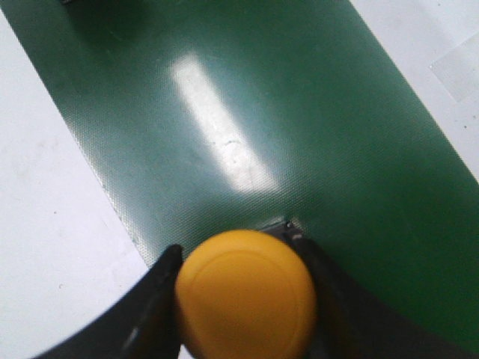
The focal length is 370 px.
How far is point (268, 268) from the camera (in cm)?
9.0
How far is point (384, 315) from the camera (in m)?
0.074
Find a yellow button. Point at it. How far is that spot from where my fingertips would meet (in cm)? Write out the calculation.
Where the fingertips would meet: pixel (244, 271), depth ~ 11.7 cm
Yellow button: pixel (245, 289), depth ~ 8.9 cm
Forward = object depth - fingertip depth = 8.9 - 11.7 = -2.8 cm
Right of the fingertips ~ 0.0 cm
Down from the fingertips ~ -0.3 cm
Straight-line distance = sqrt(forward**2 + right**2 + down**2) = sqrt((-2.8)**2 + 0.0**2 + (-0.3)**2) = 2.8 cm
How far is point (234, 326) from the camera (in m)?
0.087
